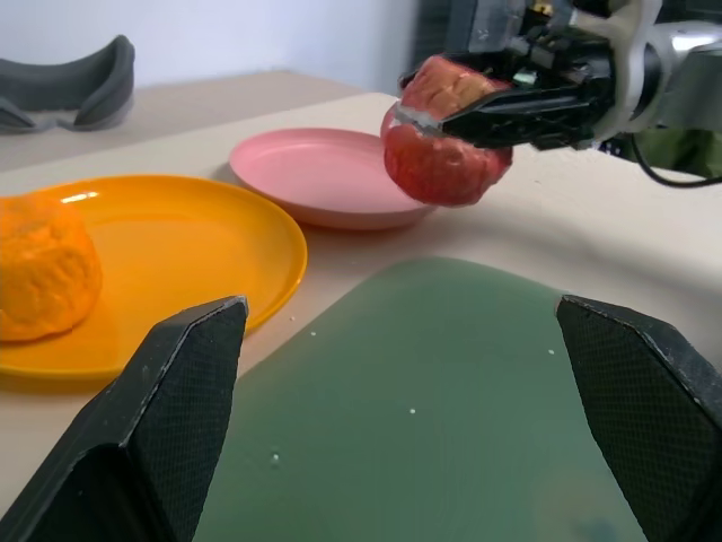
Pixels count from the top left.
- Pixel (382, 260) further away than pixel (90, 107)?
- no
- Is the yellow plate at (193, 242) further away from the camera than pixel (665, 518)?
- yes
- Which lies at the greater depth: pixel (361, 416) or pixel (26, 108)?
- pixel (26, 108)
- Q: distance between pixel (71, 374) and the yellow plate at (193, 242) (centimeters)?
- 12.9 centimetres
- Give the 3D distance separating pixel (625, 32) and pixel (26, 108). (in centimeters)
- 56.0 centimetres
